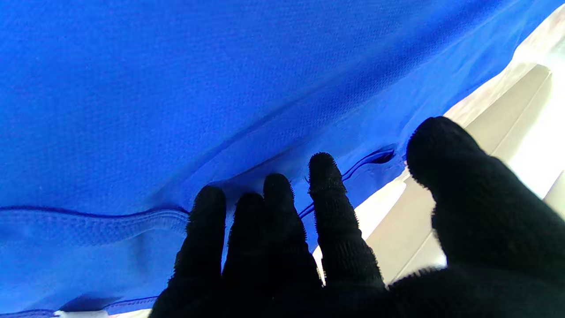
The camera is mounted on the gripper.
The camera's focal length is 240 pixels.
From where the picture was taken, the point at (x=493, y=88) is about 380 mm away.
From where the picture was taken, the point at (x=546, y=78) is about 454 mm away.
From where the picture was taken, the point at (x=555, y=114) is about 412 mm away.
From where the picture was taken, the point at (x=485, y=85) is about 339 mm away.
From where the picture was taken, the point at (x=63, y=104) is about 82 mm away.
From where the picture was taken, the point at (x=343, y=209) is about 106 mm away.
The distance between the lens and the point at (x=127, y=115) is 94 mm.
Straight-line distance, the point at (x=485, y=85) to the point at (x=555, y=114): 204 mm.
